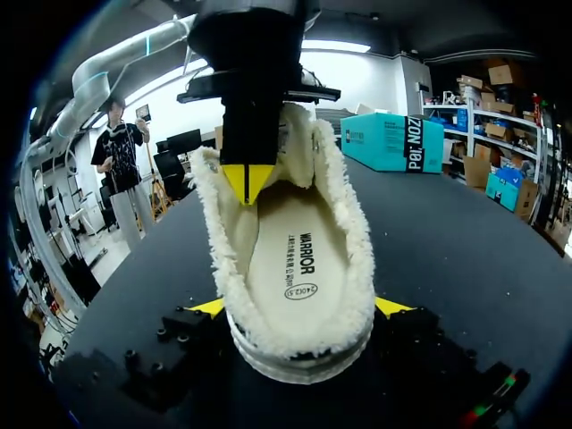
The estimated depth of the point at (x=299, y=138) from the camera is 13.6 cm.
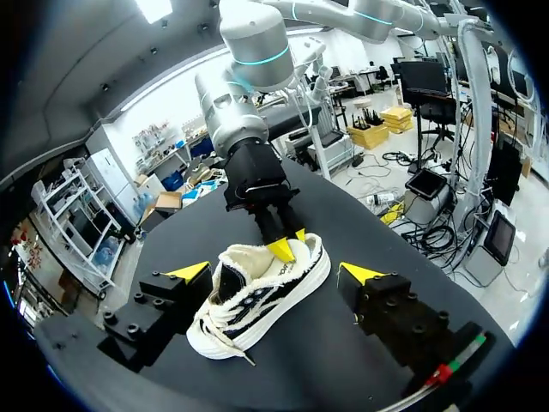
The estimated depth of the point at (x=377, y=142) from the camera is 192.5 cm.
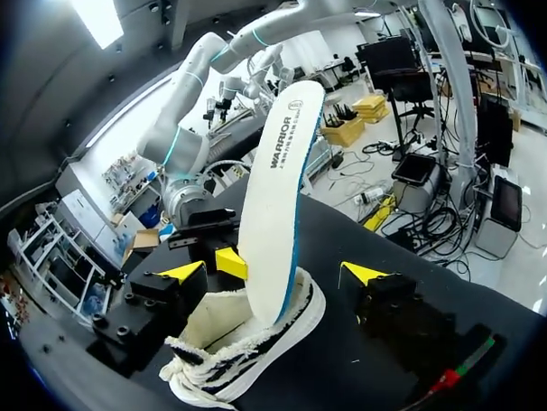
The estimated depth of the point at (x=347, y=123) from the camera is 192.8 cm.
